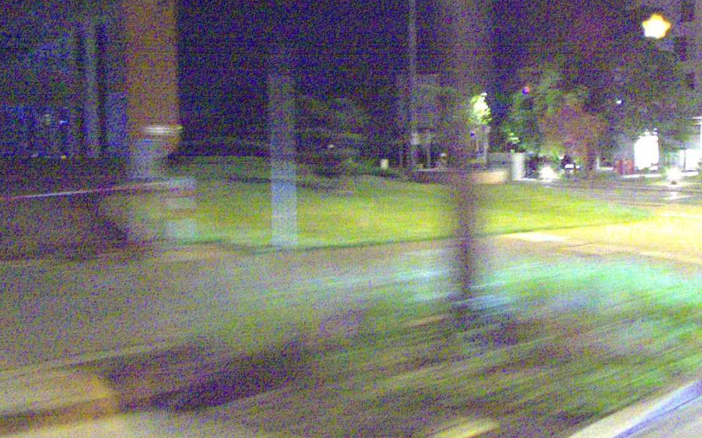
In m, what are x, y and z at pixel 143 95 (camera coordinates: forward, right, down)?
(41.49, -13.14, -7.65)

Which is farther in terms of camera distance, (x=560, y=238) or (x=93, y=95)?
(x=93, y=95)

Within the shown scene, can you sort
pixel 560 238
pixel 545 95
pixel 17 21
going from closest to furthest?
pixel 560 238, pixel 545 95, pixel 17 21

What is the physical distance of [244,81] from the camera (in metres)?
80.6

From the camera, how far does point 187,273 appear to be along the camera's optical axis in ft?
24.9

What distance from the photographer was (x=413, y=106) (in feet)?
101

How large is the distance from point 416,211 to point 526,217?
2.60 m

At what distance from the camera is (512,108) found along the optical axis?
1617 inches

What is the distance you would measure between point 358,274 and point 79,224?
18.9 feet

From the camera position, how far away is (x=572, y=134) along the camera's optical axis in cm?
3981

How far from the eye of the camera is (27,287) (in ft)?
22.0

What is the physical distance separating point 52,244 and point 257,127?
60.7m

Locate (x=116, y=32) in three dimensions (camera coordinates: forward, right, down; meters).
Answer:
(41.37, -14.89, -11.54)

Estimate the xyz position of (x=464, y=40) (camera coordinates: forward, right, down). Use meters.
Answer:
(4.58, 0.85, -1.28)

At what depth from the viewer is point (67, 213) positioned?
12.1 meters

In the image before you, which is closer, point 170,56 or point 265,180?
point 265,180

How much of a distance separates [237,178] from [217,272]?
9806 millimetres

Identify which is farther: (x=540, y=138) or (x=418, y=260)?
(x=540, y=138)

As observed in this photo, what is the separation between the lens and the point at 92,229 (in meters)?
10.6

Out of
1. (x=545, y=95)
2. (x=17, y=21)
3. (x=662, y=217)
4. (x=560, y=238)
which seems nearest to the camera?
(x=560, y=238)

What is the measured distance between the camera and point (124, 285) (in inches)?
271

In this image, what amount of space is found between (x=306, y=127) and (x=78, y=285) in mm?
14682

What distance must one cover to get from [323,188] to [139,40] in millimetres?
29704
